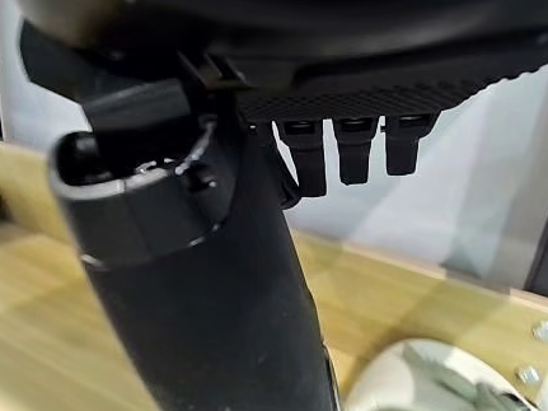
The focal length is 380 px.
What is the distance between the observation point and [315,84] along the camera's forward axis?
0.205 ft

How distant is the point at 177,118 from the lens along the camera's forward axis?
0.059m

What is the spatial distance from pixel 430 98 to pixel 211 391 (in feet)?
0.221

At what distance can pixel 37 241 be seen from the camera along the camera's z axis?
0.477 m

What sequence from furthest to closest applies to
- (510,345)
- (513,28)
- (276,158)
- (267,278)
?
(510,345) > (276,158) > (267,278) > (513,28)

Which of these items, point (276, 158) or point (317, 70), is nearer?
point (317, 70)

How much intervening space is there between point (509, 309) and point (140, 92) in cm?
24.2

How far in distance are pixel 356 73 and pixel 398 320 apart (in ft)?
0.760

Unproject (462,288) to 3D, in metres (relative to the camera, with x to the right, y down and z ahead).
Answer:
(0.119, 0.052, 0.230)

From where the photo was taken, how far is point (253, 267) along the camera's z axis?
64 millimetres

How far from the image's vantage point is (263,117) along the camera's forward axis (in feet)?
0.241

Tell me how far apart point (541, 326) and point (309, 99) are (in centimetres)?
22.7

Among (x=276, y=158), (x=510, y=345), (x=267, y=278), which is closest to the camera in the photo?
(x=267, y=278)

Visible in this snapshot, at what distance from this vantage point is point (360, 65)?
0.187 ft

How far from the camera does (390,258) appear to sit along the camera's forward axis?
0.254 metres

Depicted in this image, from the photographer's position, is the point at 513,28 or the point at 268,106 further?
the point at 268,106

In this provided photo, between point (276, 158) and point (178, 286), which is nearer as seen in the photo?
point (178, 286)

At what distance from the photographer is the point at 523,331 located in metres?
0.216

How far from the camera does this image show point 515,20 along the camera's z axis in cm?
4.4

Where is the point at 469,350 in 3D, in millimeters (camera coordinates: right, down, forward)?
(126, 93, 234)

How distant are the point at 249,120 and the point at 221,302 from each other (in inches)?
1.31

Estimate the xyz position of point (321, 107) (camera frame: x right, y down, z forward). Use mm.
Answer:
(9, -19, 72)
